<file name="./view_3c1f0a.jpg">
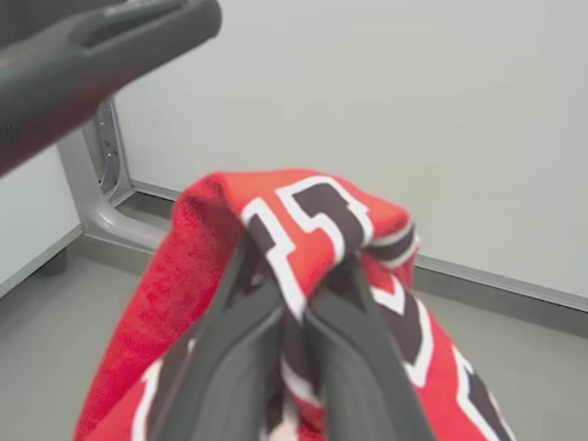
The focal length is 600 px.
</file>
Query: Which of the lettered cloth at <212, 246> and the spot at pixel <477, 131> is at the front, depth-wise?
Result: The lettered cloth at <212, 246>.
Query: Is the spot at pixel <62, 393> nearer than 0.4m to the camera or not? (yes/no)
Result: No.
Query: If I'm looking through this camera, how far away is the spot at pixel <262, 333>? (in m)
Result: 0.079m.
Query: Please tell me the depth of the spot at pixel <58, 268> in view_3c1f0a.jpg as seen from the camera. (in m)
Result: 0.900m.
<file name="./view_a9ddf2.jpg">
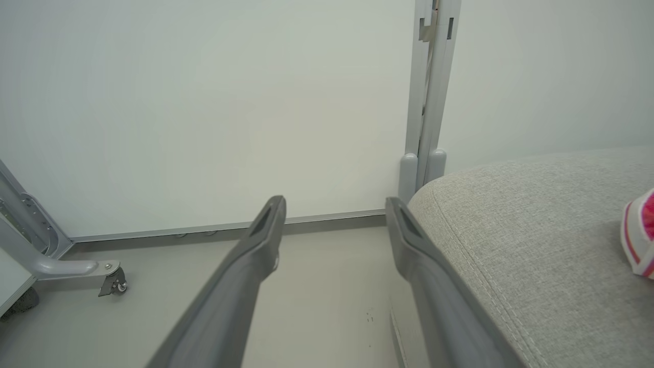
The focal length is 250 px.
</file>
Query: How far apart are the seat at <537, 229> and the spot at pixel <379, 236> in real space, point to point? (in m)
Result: 0.480m.
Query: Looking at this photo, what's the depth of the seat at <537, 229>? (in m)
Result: 0.209m.
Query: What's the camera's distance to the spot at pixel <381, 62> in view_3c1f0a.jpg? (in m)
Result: 0.663m.
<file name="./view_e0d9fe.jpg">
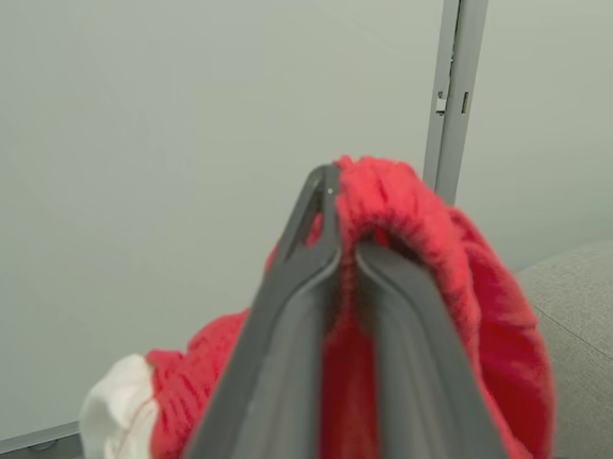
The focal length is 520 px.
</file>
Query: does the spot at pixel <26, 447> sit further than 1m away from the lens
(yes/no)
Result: No.
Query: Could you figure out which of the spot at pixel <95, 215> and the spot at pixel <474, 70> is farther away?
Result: The spot at pixel <474, 70>.
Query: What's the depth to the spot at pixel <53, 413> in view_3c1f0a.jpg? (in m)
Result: 0.697m.
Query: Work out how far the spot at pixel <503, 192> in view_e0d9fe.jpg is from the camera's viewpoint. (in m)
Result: 0.904m.
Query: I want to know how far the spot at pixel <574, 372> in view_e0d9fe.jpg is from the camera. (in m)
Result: 0.512m.
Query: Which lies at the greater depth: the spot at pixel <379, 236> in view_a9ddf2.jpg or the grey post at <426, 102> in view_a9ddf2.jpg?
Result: The spot at pixel <379, 236> in view_a9ddf2.jpg.
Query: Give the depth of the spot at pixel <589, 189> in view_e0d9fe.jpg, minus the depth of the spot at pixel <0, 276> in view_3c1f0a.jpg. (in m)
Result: 0.255m.
